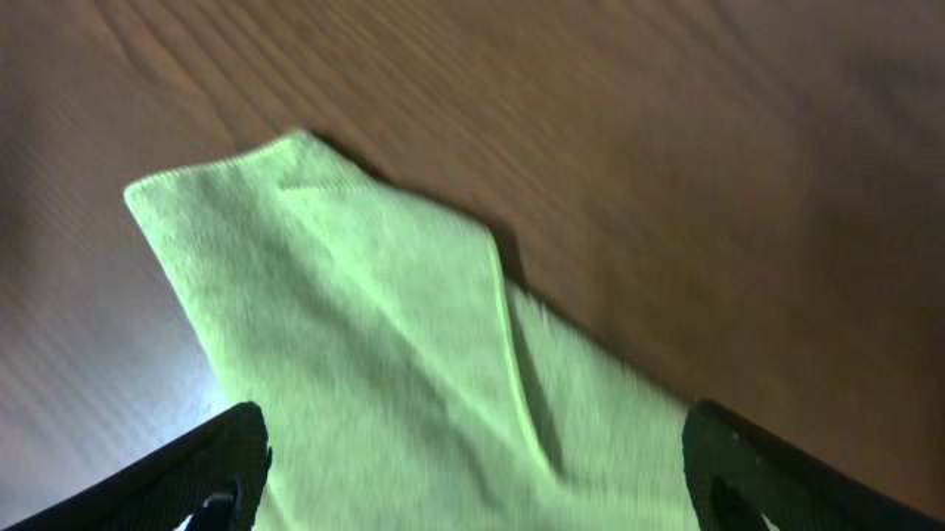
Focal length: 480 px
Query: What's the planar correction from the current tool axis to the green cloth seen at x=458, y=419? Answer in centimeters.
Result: 1 to the left, then 10 down
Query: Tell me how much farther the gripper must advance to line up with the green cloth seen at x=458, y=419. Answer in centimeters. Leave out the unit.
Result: 11
